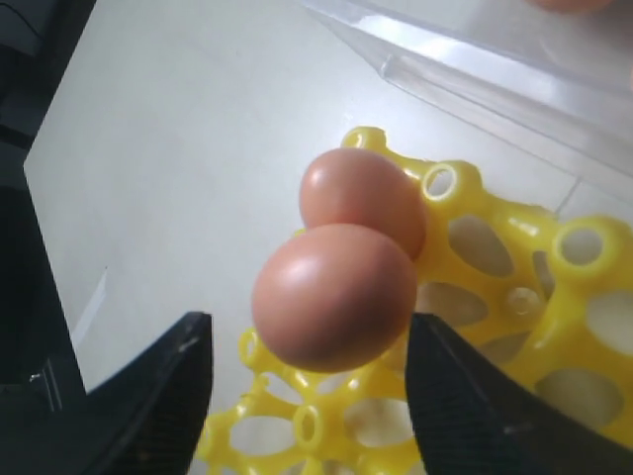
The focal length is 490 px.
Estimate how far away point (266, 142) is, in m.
0.307
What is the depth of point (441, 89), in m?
0.220
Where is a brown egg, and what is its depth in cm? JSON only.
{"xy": [334, 292], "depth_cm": 12.4}
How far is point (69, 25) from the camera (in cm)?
141.9
